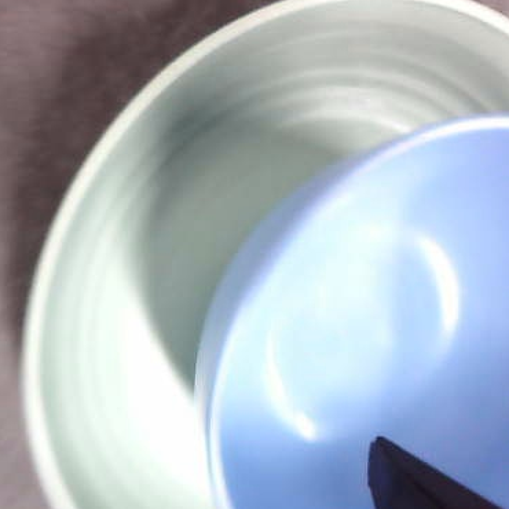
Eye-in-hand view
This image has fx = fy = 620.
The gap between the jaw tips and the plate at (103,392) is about 7 centimeters.
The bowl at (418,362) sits 12 centimeters from the gripper's fingertips.
